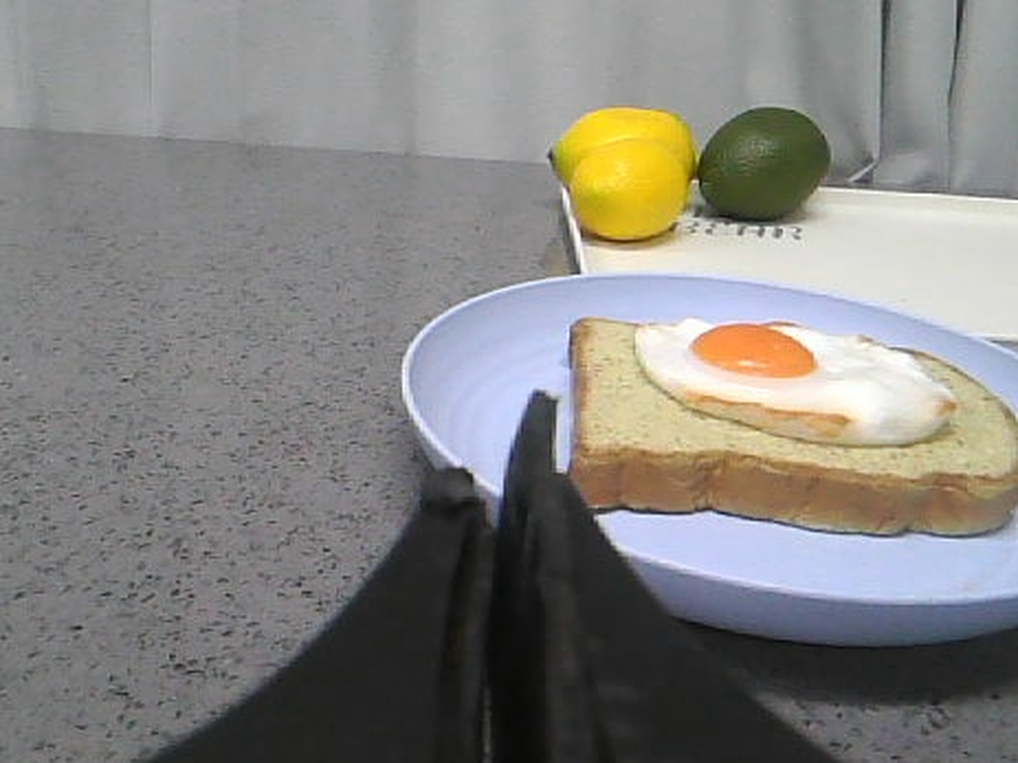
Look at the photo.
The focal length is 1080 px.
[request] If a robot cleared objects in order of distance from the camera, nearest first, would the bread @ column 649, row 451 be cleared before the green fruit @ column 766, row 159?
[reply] Yes.
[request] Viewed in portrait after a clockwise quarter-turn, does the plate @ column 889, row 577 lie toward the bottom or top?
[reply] Bottom.
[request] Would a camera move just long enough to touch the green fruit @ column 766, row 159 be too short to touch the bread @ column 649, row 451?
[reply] No.
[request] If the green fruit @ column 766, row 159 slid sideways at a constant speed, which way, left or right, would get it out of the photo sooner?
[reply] Right.
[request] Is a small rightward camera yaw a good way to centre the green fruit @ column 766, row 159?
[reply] Yes.
